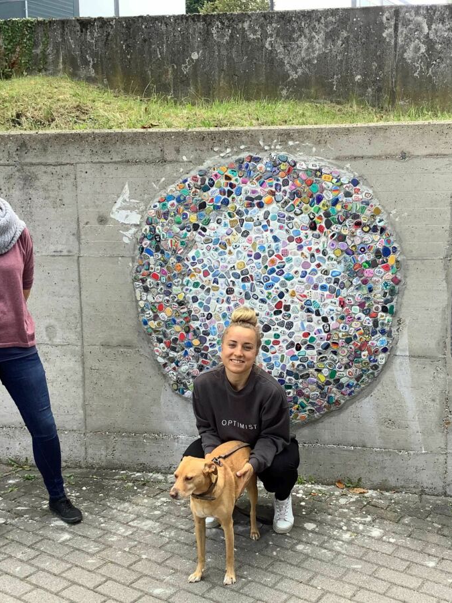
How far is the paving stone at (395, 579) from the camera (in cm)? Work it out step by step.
Endpoints: (373, 584), (423, 584)
Actual span ≈ 24.3 cm
Span in the image = 423 − 373 = 50 px
Focal length ≈ 710 px
Distance from the camera = focal length × actual span ÷ span in the image = 710 × 24.3 ÷ 50 = 345.1 cm
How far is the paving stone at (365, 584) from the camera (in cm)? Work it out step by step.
Endpoints: (341, 579), (388, 579)
Actual span ≈ 22.7 cm
Span in the image = 388 − 341 = 47 px
Distance from the camera = focal length × actual span ÷ span in the image = 710 × 22.7 ÷ 47 = 342.9 cm
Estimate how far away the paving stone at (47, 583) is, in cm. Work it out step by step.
Endpoints: (25, 582), (72, 582)
Actual span ≈ 22.5 cm
Span in the image = 72 − 25 = 47 px
Distance from the camera = focal length × actual span ÷ span in the image = 710 × 22.5 ÷ 47 = 339.9 cm
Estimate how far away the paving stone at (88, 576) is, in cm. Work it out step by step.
Endpoints: (69, 572), (106, 580)
Actual span ≈ 18.8 cm
Span in the image = √((106 − 69)² + (580 − 572)²) = 38 px
Distance from the camera = focal length × actual span ÷ span in the image = 710 × 18.8 ÷ 38 = 351.3 cm
